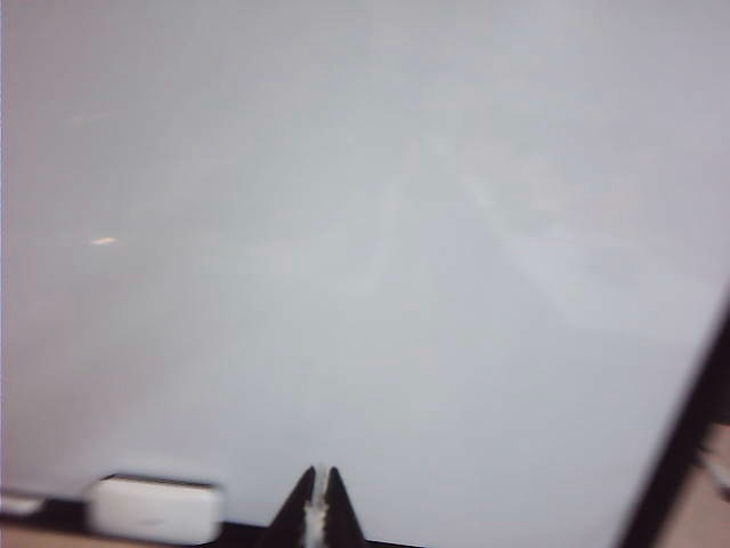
the point at <120, 512> or the point at <6, 113> nearer to camera The point at <6, 113>
From the camera's point of view, which is nearer: the point at <517, 475> or the point at <390, 73>? The point at <390, 73>
Give me the depth of the point at <611, 47>. (in centimetres) 41.4 cm
Would you say the point at <374, 78> sits under 30 cm away from the camera? No
how far apart the point at <6, 113> and the point at <390, 73>
(in centimetres) 33.4 cm
